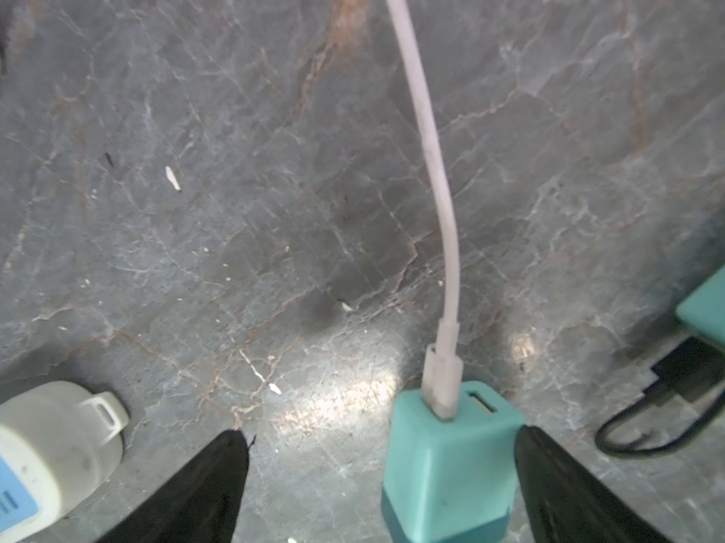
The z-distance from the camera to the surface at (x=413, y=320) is 11.6 cm.
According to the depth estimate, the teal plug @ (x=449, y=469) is 8.7 cm from the camera.
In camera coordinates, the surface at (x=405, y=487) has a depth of 9.2 cm.
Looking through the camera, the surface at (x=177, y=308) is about 13.4 cm away.
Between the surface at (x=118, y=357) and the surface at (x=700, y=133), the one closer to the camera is the surface at (x=700, y=133).
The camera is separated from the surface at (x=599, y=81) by 8.9 cm.
